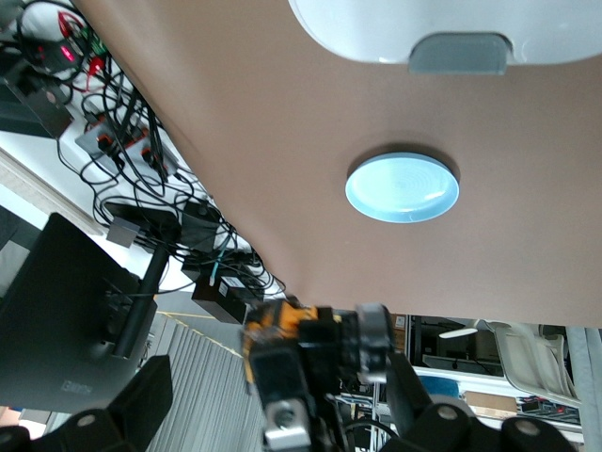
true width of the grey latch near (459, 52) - 2.7 centimeters
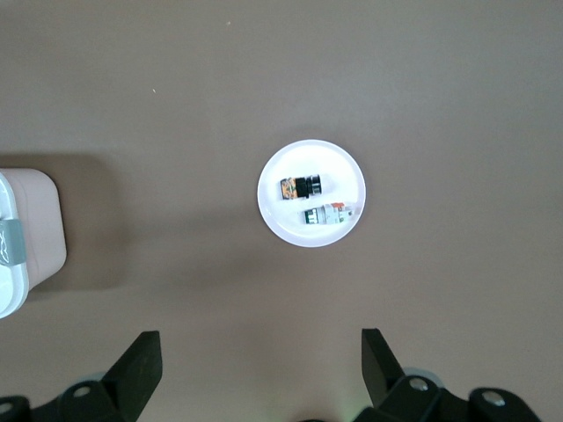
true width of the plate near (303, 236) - 18.7 centimeters
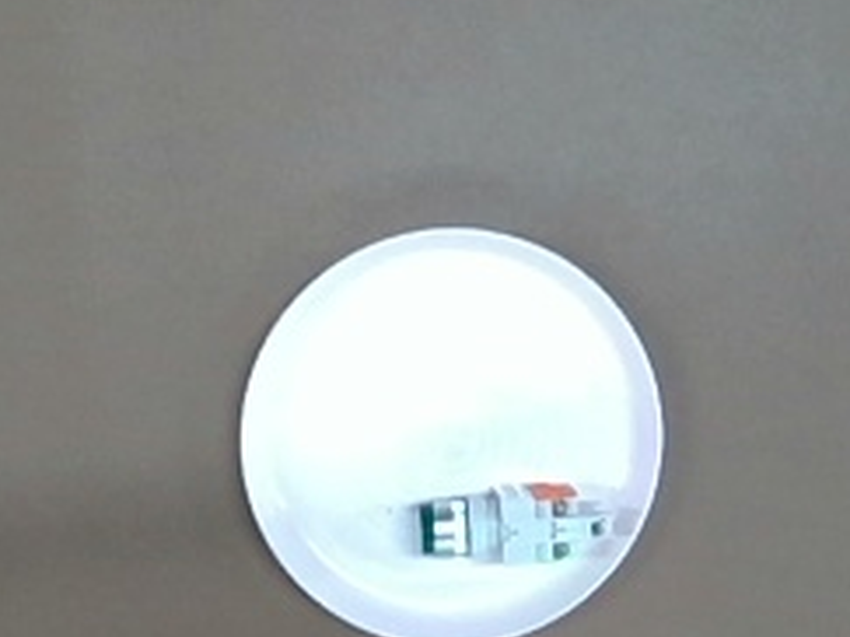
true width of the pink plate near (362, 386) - 18.7 centimeters
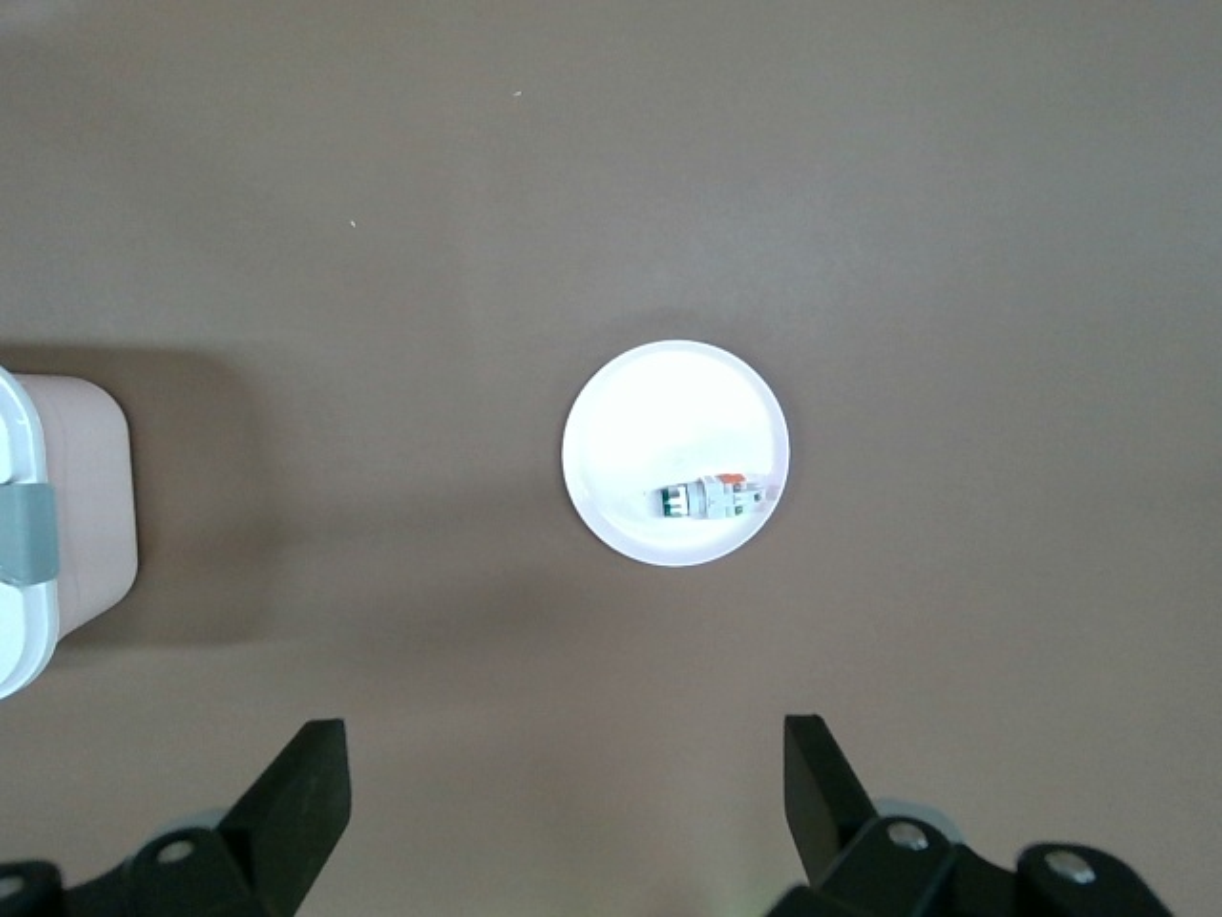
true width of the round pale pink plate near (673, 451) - 18.7 centimeters
